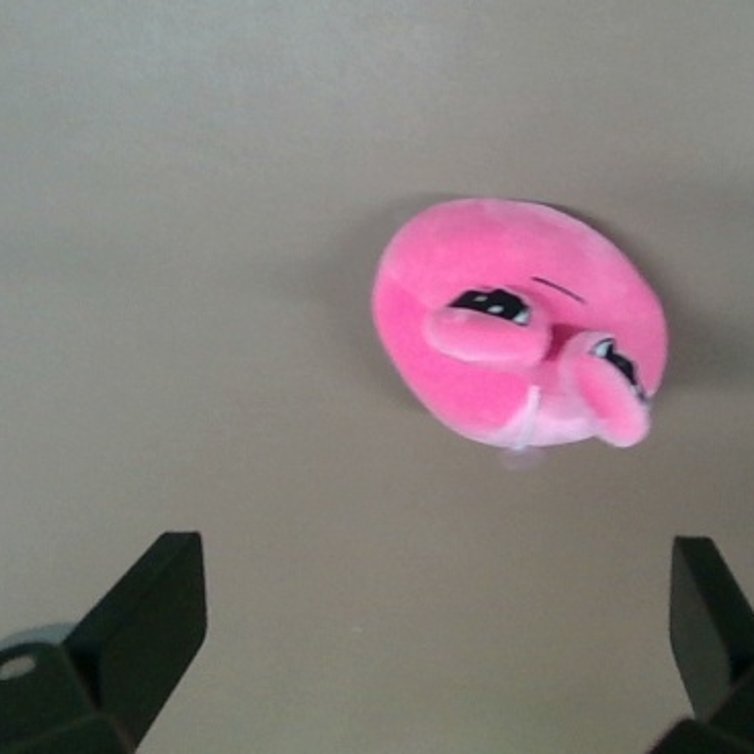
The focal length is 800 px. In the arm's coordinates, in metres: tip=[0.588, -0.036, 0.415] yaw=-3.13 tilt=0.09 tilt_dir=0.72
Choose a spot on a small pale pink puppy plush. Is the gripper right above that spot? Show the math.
Small pale pink puppy plush: pixel (517, 320)
Going straight down, the gripper lands at: (502, 347)
Offset right in the picture ≈ 0.007 m
Offset up in the picture ≈ 0.011 m
Picture right, in the arm's axes = (cos(yaw), sin(yaw)) = (cos(-3.13), sin(-3.13)) = (-1.000, -0.012)
Picture up, in the arm's axes = (-sin(yaw), cos(yaw)) = (0.012, -1.000)
Move = offset right * picture right + offset up * picture up = 0.007 * (-1.000, -0.012) + 0.011 * (0.012, -1.000) = (-0.007, -0.011) m
New position = tip + move = (0.588, -0.036) + (-0.007, -0.011) = (0.581, -0.047) m
Length of the move = sqrt((-0.007)^2 + (-0.011)^2) = 0.013 m
Lined up (within 0.02 m)? 0.013 < 0.02, so yes
